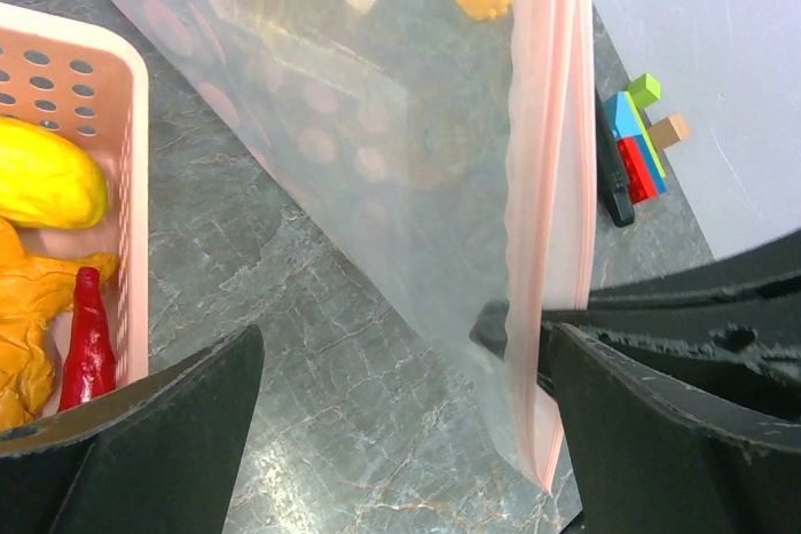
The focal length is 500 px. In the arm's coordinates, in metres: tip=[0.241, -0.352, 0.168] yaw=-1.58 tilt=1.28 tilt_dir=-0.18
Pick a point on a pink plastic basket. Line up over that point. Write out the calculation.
Pink plastic basket: pixel (45, 69)
Where the gripper would land: (265, 394)
Error right in the picture ≈ -0.121 m
Error up in the picture ≈ 0.115 m
Picture right, in the arm's axes = (cos(yaw), sin(yaw)) = (cos(-1.58), sin(-1.58)) = (-0.009, -1.000)
Picture up, in the arm's axes = (-sin(yaw), cos(yaw)) = (1.000, -0.009)
Move = error right × picture right + error up × picture up = -0.121 × (-0.009, -1.000) + 0.115 × (1.000, -0.009) = (0.116, 0.120) m
Target = tip + move = (0.241, -0.352) + (0.116, 0.120) = (0.357, -0.232) m
Length of the move = √(0.116² + 0.120²) = 0.167 m
Lined up already (within 0.02 m)? 0.167 ≥ 0.02, so no
